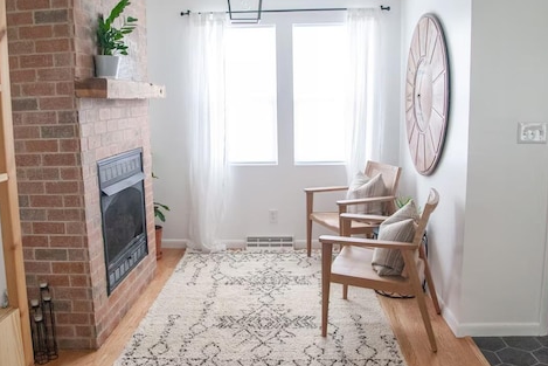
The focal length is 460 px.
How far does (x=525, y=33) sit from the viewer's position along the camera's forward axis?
2.56m

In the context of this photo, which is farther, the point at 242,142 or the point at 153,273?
the point at 242,142

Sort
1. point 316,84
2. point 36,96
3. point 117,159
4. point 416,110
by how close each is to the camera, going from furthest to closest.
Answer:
point 316,84
point 416,110
point 117,159
point 36,96

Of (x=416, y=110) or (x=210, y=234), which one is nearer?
(x=416, y=110)

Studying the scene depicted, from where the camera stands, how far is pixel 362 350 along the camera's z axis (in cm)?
260

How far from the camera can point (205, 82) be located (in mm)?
4140

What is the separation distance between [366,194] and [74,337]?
231 centimetres

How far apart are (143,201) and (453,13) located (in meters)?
2.50

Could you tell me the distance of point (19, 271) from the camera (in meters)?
1.44

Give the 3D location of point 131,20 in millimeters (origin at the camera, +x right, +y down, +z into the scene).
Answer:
(-877, -998, 2785)

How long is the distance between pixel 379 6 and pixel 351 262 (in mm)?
2451

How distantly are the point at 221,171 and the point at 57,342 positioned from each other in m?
2.06

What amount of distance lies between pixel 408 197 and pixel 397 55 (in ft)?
4.24

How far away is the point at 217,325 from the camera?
289 centimetres

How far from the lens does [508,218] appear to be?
8.86 feet

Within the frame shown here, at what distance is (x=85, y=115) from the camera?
252 cm

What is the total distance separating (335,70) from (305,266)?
71.0 inches

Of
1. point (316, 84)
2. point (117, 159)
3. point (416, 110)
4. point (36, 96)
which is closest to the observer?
point (36, 96)

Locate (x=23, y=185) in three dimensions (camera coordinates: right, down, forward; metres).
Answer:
(-1.38, 0.01, 2.51)

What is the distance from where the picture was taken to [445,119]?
2925mm

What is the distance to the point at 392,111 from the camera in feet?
14.0

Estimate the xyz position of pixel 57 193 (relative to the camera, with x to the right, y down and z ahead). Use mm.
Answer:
(-1192, 58, 2504)

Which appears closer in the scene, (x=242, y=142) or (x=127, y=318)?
(x=127, y=318)
